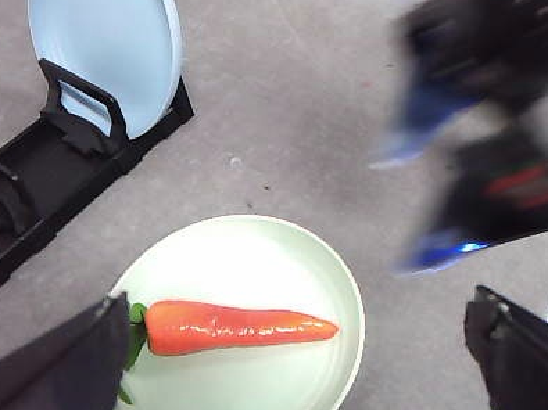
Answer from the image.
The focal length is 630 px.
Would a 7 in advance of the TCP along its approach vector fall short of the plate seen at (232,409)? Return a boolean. true
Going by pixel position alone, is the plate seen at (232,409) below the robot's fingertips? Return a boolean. True.
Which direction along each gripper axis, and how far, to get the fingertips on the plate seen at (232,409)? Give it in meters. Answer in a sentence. The TCP reaches the plate seen at (232,409) after a tool-frame translation of 0.048 m left, 0.235 m down and 0.247 m forward.
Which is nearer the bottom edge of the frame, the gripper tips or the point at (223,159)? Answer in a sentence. The gripper tips are nearer the bottom of the frame than the point at (223,159).
